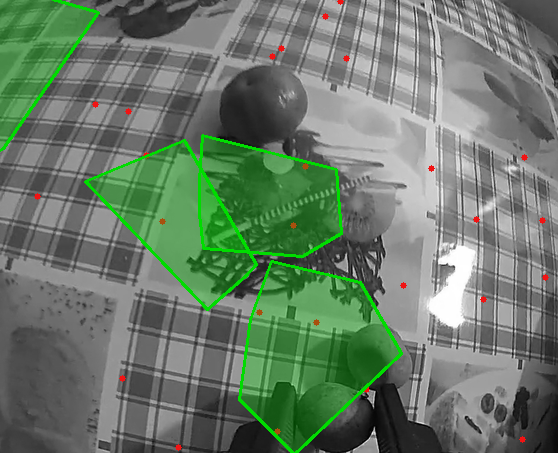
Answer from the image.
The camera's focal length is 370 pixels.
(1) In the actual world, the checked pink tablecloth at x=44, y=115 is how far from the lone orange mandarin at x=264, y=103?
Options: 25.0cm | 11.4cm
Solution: 11.4cm
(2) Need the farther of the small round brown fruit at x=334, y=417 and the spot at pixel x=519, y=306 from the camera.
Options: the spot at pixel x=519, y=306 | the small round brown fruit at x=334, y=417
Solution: the spot at pixel x=519, y=306
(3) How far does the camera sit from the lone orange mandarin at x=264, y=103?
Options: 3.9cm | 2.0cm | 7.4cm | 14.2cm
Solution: 14.2cm
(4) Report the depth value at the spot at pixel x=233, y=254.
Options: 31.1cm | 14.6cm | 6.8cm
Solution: 14.6cm
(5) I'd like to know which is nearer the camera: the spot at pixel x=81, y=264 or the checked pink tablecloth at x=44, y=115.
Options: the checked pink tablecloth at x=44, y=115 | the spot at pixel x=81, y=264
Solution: the spot at pixel x=81, y=264
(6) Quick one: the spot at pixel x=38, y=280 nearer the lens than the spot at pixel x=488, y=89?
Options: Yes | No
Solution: Yes
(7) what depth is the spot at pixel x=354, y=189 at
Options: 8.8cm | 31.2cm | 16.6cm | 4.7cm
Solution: 16.6cm
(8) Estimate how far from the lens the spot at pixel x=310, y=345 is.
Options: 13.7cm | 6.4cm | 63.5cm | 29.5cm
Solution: 13.7cm
